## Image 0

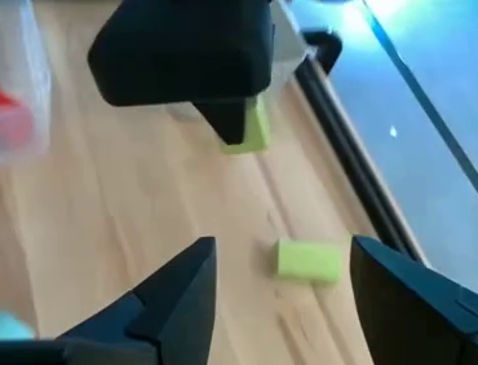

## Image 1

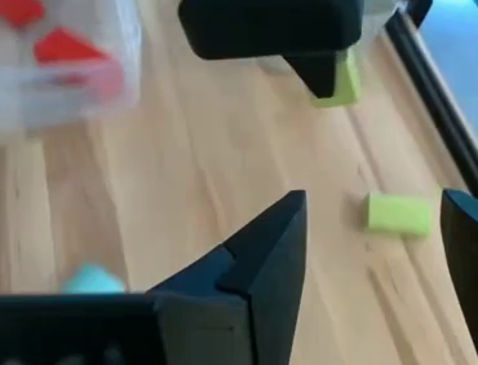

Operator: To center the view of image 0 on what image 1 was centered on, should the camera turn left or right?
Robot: Left.
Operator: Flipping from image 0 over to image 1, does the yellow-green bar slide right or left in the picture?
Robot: Right.
